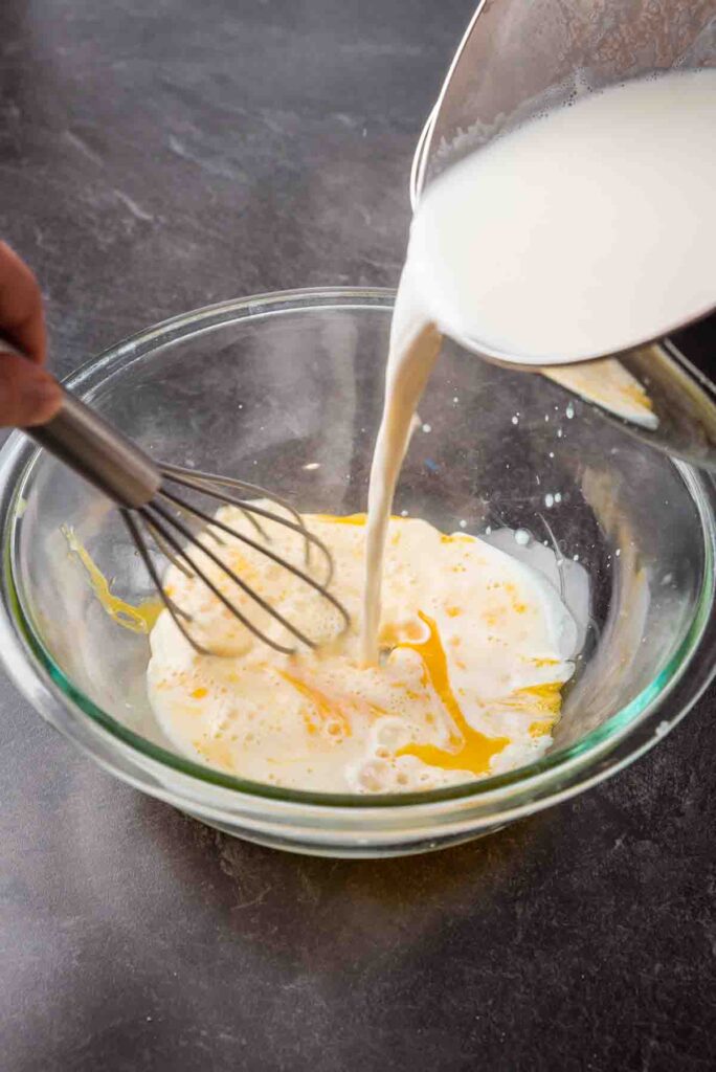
Q1. What's the grasp width for the whisk handle at pixel [99, 453]?
A1. 1.8 cm.

Q2. how long the liquid mixture in bowl at pixel [386, 706] in real life
A2. 15.6 cm.

Q3. Find which of the liquid mixture in bowl at pixel [386, 706] and the whisk handle at pixel [99, 453] lies farther from the camera.
A3. The liquid mixture in bowl.

